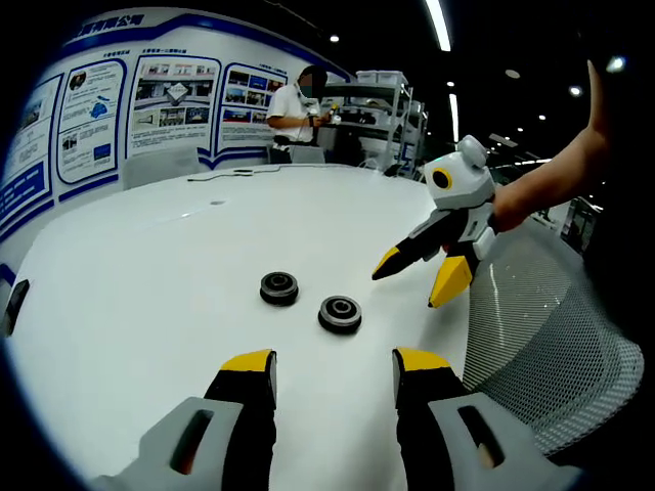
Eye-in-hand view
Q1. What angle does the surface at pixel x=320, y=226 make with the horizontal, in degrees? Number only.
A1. 0

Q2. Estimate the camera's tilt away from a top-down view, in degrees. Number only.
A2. 63

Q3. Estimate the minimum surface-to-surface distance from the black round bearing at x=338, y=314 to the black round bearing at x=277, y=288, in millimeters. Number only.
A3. 35

